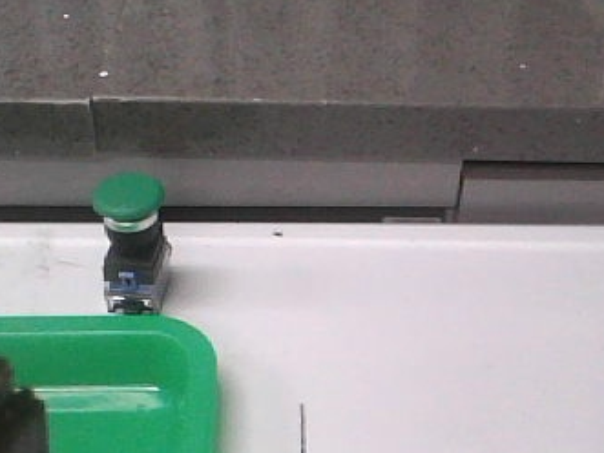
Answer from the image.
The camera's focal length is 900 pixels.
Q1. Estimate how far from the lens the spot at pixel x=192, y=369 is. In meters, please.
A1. 0.444 meters.

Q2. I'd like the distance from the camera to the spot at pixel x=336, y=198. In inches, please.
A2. 22.9 inches.

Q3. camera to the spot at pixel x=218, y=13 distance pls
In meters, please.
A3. 0.614 meters.

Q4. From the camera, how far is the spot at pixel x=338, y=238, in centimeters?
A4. 57.0 centimeters.

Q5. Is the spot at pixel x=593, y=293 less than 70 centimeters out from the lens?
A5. Yep.

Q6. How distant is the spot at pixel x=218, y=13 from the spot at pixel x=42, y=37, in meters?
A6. 0.118 meters.

